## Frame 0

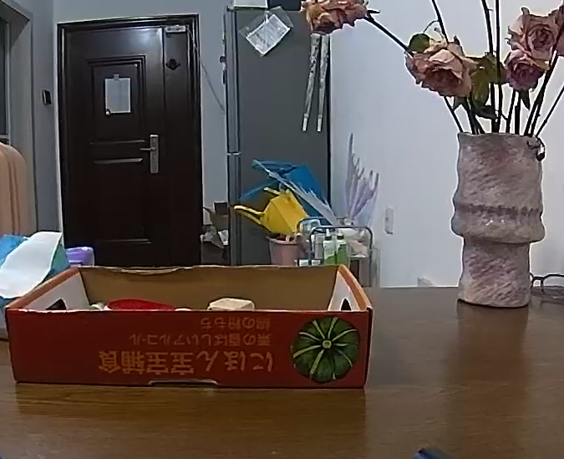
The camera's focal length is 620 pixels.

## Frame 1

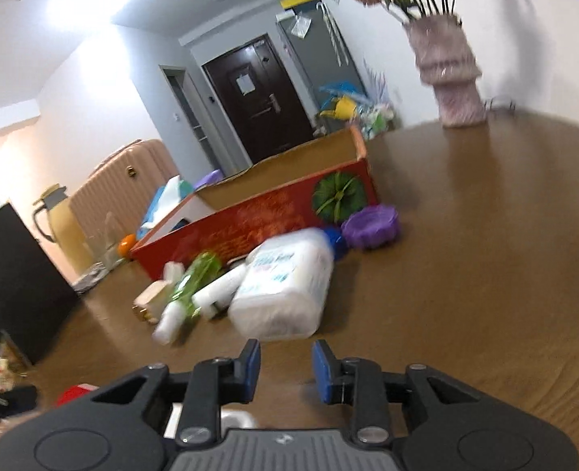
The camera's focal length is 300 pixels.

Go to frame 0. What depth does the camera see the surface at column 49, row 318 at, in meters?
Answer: About 0.52 metres
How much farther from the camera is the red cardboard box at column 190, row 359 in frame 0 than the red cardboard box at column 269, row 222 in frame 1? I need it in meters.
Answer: 0.19 metres
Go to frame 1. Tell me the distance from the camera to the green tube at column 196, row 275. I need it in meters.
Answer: About 0.33 metres
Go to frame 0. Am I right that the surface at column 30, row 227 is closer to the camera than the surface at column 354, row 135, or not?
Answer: Yes
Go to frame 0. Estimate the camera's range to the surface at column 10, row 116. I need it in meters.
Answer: About 4.16 metres
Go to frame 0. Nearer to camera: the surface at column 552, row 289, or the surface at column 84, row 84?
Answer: The surface at column 552, row 289
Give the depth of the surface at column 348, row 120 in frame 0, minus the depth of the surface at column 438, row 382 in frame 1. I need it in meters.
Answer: 2.87 metres
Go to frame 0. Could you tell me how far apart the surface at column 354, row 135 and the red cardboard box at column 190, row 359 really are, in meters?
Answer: About 2.36 metres
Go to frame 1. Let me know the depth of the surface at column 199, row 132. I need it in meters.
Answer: About 3.74 metres
